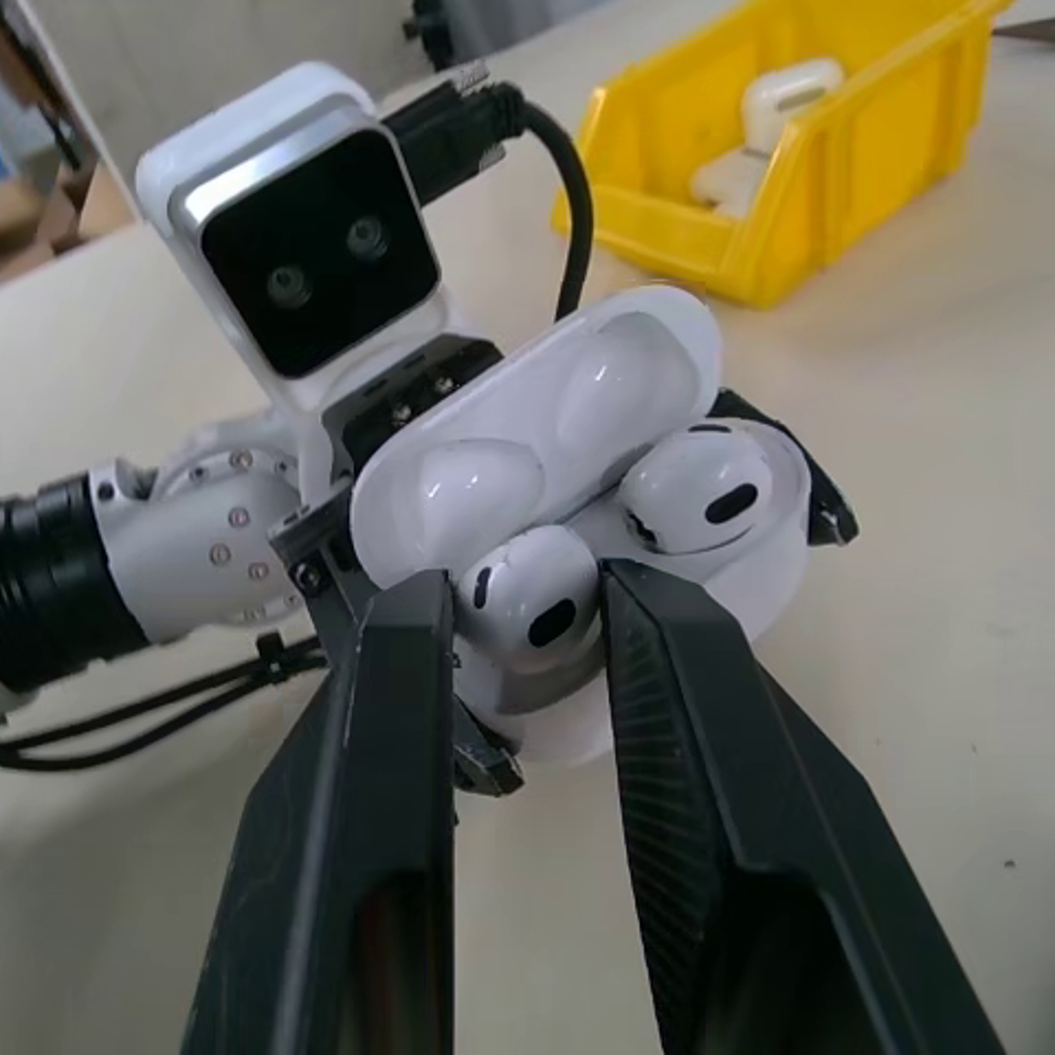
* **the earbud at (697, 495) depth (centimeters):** 11
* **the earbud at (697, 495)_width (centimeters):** 2
